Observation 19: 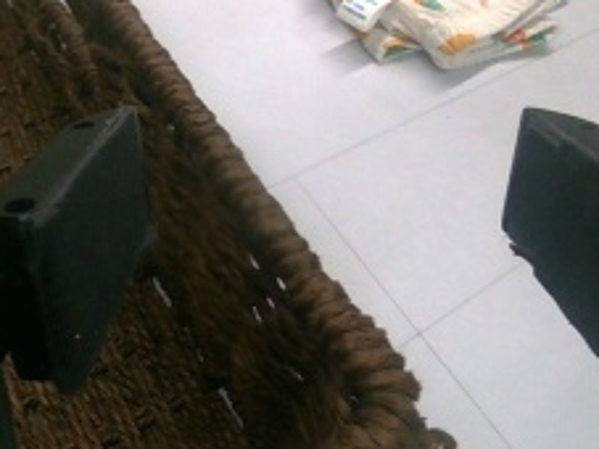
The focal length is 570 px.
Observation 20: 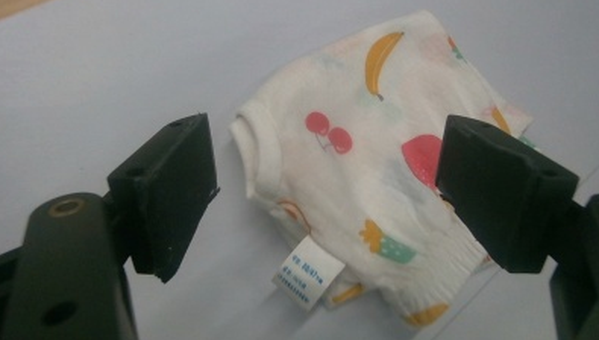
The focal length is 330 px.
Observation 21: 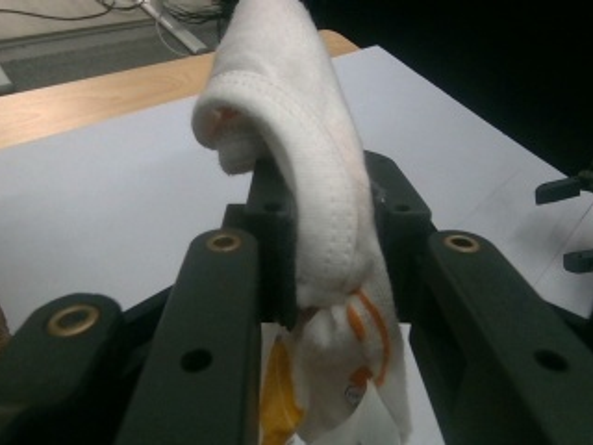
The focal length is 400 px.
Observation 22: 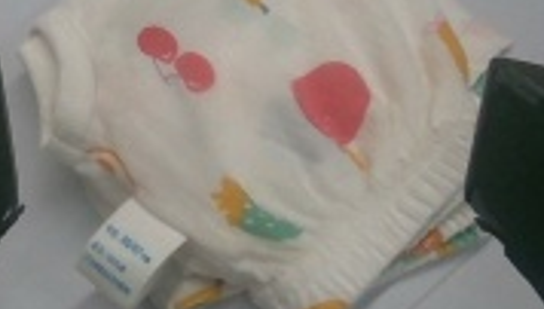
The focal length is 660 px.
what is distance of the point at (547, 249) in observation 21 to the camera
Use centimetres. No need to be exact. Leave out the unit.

44

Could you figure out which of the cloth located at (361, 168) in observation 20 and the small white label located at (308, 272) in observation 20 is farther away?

cloth

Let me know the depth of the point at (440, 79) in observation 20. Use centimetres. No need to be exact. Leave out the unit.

20

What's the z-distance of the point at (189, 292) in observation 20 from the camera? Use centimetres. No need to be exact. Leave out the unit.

16

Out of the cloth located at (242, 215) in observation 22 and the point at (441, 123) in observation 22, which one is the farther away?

point at (441, 123) in observation 22

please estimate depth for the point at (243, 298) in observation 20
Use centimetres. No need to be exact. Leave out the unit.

16

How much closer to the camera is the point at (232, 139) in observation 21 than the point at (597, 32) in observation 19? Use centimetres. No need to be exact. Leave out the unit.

25

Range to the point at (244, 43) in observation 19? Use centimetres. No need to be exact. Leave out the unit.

32

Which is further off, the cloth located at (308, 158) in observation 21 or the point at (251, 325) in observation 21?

cloth located at (308, 158) in observation 21

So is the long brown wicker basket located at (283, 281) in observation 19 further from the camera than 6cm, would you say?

yes

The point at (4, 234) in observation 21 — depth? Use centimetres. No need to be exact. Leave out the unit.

29

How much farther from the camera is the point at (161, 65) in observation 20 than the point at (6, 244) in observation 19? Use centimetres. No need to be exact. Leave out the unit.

13

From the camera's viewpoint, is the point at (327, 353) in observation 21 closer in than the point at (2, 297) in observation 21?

yes

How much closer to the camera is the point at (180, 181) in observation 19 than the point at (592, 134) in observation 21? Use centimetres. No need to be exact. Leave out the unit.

68

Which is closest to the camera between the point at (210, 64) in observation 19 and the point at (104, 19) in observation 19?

point at (104, 19) in observation 19

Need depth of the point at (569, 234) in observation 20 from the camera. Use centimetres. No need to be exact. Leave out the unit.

7

